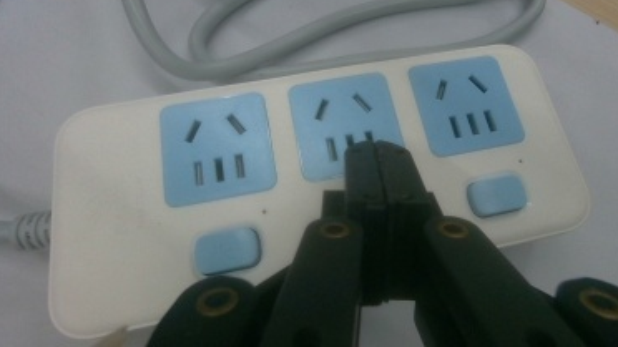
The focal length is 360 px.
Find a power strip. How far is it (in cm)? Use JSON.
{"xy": [196, 171], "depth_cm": 11.1}
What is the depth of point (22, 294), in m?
0.12
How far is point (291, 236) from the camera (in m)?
0.11
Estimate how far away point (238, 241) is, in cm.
10.4
